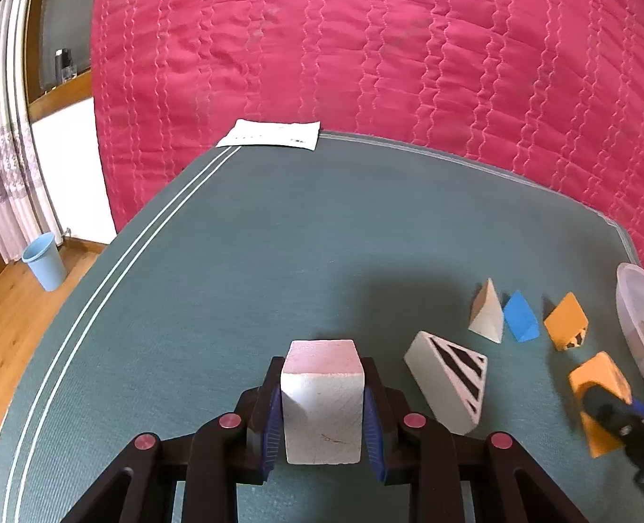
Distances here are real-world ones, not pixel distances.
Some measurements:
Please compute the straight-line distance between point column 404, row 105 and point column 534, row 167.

A string stretched from point column 404, row 105 to point column 534, row 167 would measure 27.4 centimetres.

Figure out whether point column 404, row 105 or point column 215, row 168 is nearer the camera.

Point column 215, row 168 and point column 404, row 105 differ in depth, and the closer of them is point column 215, row 168.

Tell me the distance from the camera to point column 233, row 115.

Point column 233, row 115 has a depth from the camera of 46.7 centimetres.

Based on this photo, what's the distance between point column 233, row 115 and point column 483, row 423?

The estimated distance from point column 483, row 423 to point column 233, row 115 is 55.6 centimetres.

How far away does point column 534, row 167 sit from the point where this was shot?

Point column 534, row 167 appears at a camera distance of 42.4 centimetres.

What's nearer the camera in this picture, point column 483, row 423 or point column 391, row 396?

Comparing point column 483, row 423 with point column 391, row 396, the nearer to the camera is point column 391, row 396.

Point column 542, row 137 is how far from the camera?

Point column 542, row 137 is at a depth of 38.7 centimetres.

